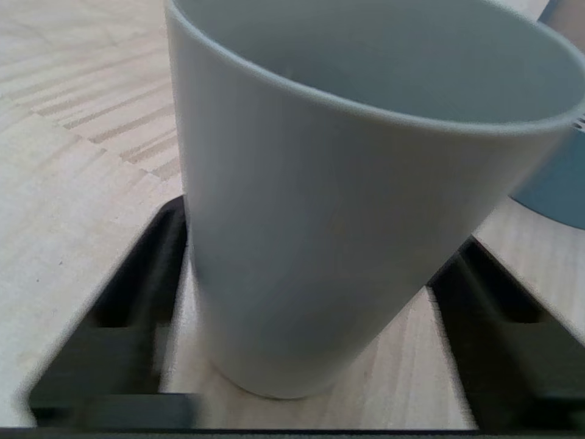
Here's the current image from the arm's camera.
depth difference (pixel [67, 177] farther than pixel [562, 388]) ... 13.5 cm
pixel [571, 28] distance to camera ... 107.8 cm
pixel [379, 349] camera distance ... 16.9 cm
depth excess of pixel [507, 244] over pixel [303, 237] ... 15.8 cm
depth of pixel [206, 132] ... 6.9 cm
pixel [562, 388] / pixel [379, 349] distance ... 10.1 cm
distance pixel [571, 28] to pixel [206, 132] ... 133.8 cm
